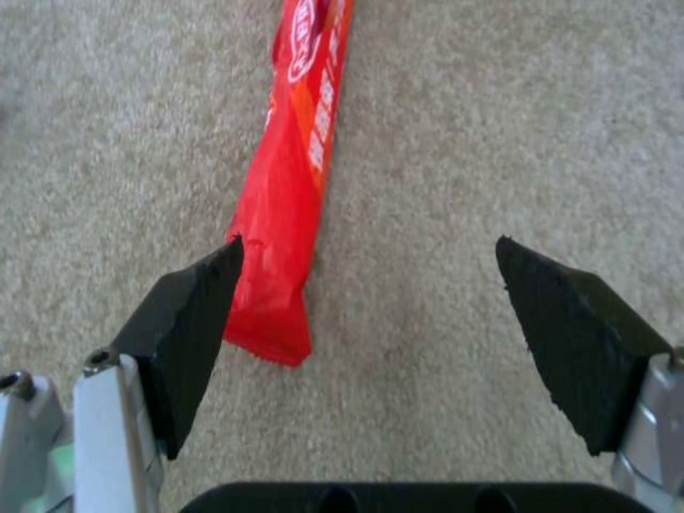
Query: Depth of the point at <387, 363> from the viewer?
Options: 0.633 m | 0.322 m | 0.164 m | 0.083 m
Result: 0.164 m
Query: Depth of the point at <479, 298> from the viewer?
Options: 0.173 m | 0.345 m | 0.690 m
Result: 0.173 m
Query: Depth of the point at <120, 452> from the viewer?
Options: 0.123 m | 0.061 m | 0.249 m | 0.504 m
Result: 0.061 m
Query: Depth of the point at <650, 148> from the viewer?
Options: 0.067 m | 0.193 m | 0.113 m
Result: 0.193 m
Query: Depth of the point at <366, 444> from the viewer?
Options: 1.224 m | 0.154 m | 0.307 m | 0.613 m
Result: 0.154 m
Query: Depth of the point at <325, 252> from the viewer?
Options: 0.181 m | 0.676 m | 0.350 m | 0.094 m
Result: 0.181 m
